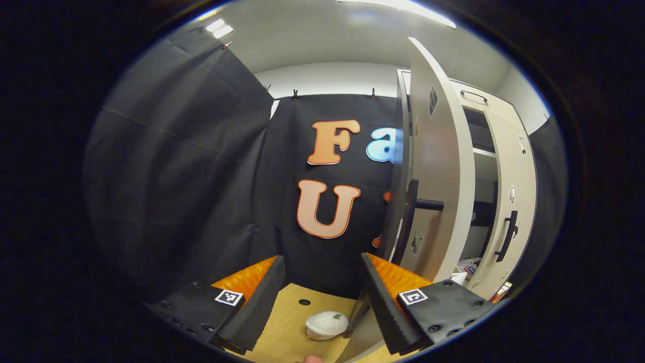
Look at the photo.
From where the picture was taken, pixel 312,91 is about 109.7 cm away.
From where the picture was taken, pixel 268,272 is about 11.0 cm away.
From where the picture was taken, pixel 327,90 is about 107.0 cm away.
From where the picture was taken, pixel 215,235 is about 61.2 cm away.
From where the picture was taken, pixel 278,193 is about 90.4 cm away.
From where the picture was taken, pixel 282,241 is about 90.3 cm away.
